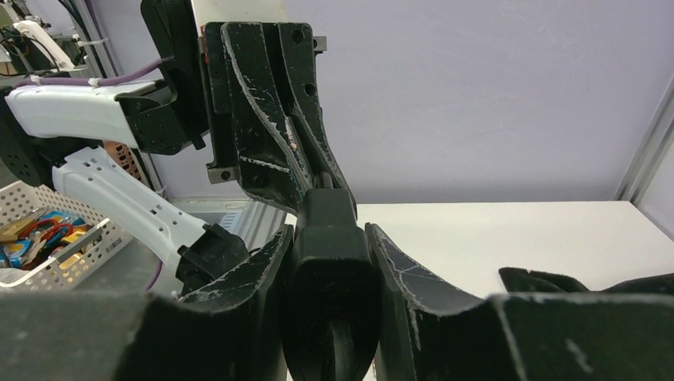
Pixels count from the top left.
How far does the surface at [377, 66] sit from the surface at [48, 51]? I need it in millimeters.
Around 1064 mm
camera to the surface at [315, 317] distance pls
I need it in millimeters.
Around 94 mm
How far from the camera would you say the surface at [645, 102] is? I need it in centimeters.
Around 61.5 cm
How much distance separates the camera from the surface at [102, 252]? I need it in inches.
Around 24.3 in
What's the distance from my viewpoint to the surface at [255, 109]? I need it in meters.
Around 0.180 m
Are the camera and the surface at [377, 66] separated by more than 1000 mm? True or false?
False
